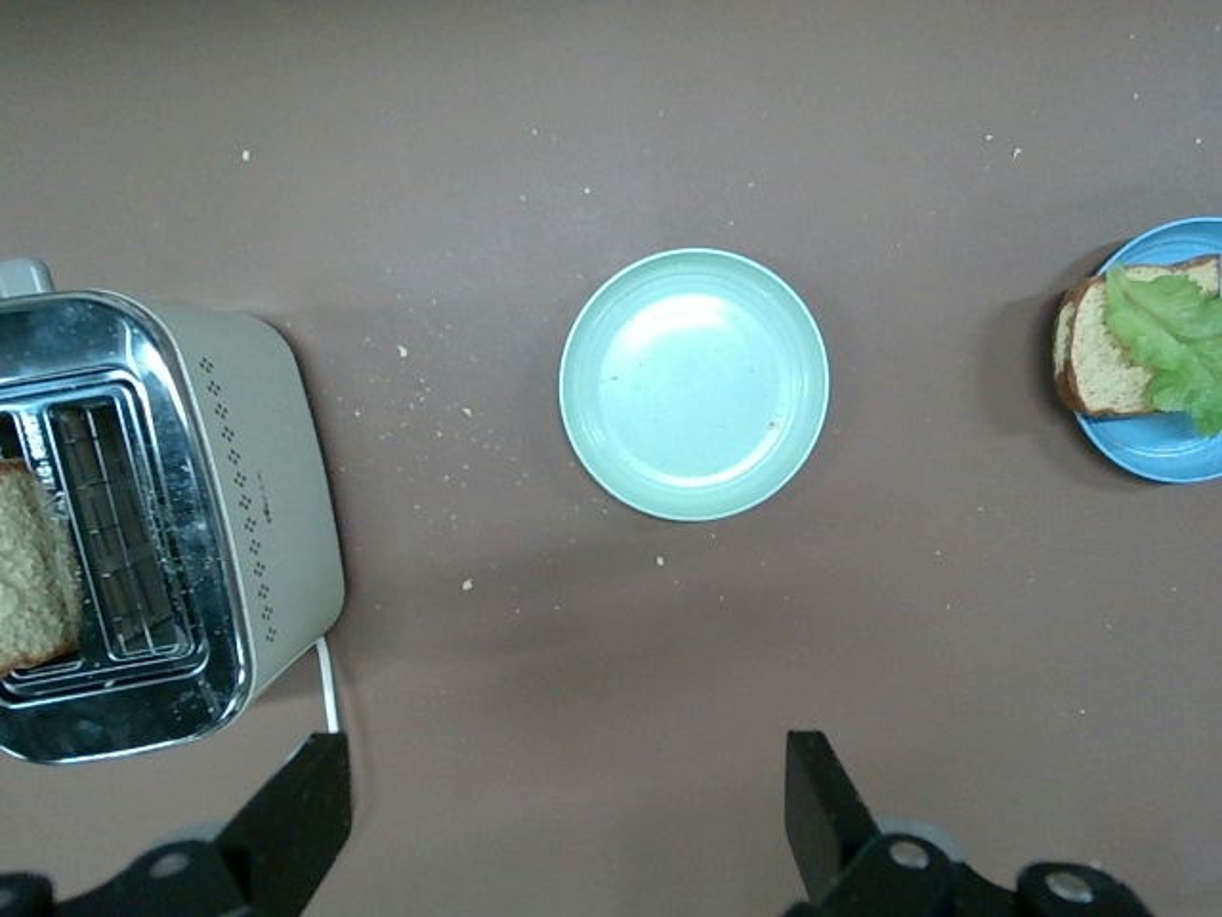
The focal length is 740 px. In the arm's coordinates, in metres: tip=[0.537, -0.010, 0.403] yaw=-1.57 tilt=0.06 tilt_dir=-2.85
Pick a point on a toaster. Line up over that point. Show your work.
Toaster: at (159, 419)
Going straight down, the gripper lands at: (593, 471)
Gap right in the picture ≈ -0.219 m
Gap up in the picture ≈ 0.058 m
Picture right, in the arm's axes = (cos(yaw), sin(yaw)) = (cos(-1.57), sin(-1.57)) = (0.001, -1.000)
Picture up, in the arm's axes = (-sin(yaw), cos(yaw)) = (1.000, 0.001)
Move = gap right × picture right + gap up × picture up = -0.219 × (0.001, -1.000) + 0.058 × (1.000, 0.001) = (0.058, 0.219) m
Goal = tip + move = (0.537, -0.010) + (0.058, 0.219) = (0.595, 0.209) m
Distance to move = √(0.058² + 0.219²) = 0.227 m
Lined up already (within 0.02 m)? 0.227 ≥ 0.02, so no
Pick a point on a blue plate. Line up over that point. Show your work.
Blue plate: at (694, 367)
Going straight down, the gripper lands at: (593, 471)
Gap right in the picture ≈ 0.078 m
Gap up in the picture ≈ 0.075 m
Picture right, in the arm's axes = (cos(yaw), sin(yaw)) = (cos(-1.57), sin(-1.57)) = (0.001, -1.000)
Picture up, in the arm's axes = (-sin(yaw), cos(yaw)) = (1.000, 0.001)
Move = gap right × picture right + gap up × picture up = 0.078 × (0.001, -1.000) + 0.075 × (1.000, 0.001) = (0.075, -0.078) m
Goal = tip + move = (0.537, -0.010) + (0.075, -0.078) = (0.612, -0.088) m
Distance to move = √(0.075² + (-0.078)²) = 0.108 m
Lined up already (within 0.02 m)? 0.108 ≥ 0.02, so no
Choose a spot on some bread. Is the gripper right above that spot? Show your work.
Bread: at (41, 572)
Going straight down, the gripper lands at: (593, 471)
Gap right in the picture ≈ -0.292 m
Gap up in the picture ≈ -0.023 m
Picture right, in the arm's axes = (cos(yaw), sin(yaw)) = (cos(-1.57), sin(-1.57)) = (0.001, -1.000)
Picture up, in the arm's axes = (-sin(yaw), cos(yaw)) = (1.000, 0.001)
Move = gap right × picture right + gap up × picture up = -0.292 × (0.001, -1.000) + (-0.023) × (1.000, 0.001) = (-0.023, 0.292) m
Goal = tip + move = (0.537, -0.010) + (-0.023, 0.292) = (0.514, 0.282) m
Distance to move = √((-0.023)² + 0.292²) = 0.293 m
Lined up (within 0.02 m)? 0.293 ≥ 0.02, so no
